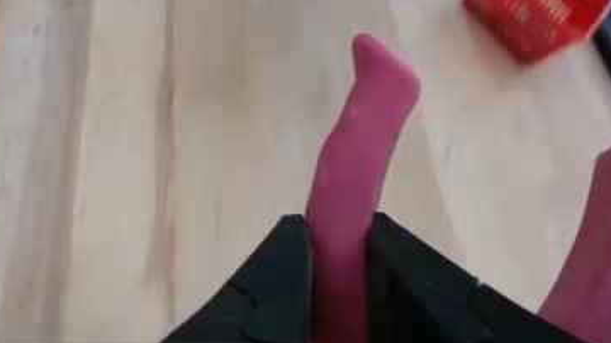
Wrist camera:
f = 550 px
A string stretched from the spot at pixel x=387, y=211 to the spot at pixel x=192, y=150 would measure 12.5 cm.
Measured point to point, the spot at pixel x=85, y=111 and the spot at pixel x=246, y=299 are 22.6 cm apart.
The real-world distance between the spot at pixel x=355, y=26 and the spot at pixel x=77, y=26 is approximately 20.7 cm.
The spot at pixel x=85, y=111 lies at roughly 26.7 cm from the camera.
